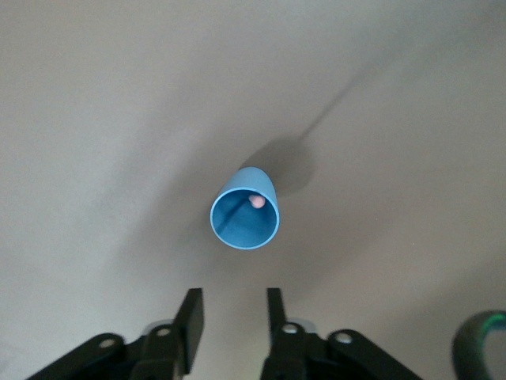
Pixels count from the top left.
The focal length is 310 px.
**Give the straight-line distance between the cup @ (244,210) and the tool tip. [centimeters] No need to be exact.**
24 cm

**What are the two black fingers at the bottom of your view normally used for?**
They are used for gripping and picking up objects.

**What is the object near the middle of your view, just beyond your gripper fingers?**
A blue cup

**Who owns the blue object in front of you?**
I can't tell from the photo

